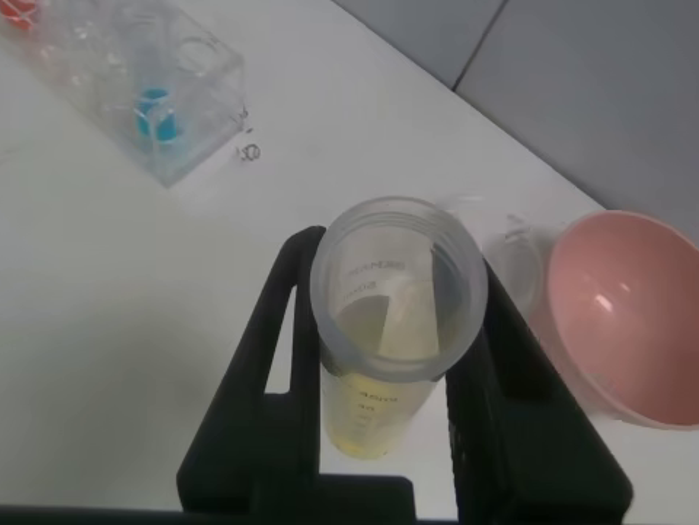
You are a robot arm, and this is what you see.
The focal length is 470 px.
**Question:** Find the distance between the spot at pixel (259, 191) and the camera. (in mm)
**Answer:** about 366 mm

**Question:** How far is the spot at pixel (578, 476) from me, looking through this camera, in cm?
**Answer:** about 6.6 cm

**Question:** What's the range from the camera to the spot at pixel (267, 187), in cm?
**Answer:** about 36.9 cm

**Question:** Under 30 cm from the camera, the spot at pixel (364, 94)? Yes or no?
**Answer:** no

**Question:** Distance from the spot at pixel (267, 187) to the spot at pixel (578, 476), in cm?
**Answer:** about 33.1 cm

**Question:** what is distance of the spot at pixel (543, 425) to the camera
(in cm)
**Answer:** about 7.4 cm

